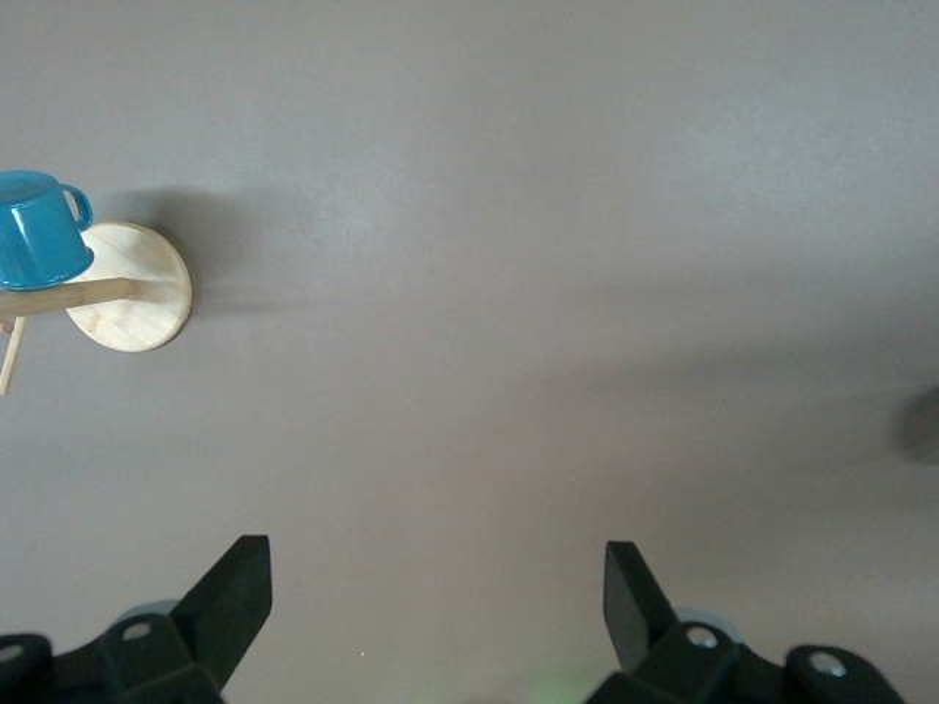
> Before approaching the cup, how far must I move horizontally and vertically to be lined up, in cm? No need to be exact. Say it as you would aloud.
Thirty-two centimetres to the left / twelve centimetres up
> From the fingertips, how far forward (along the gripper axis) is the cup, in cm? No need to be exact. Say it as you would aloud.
Twenty-eight centimetres
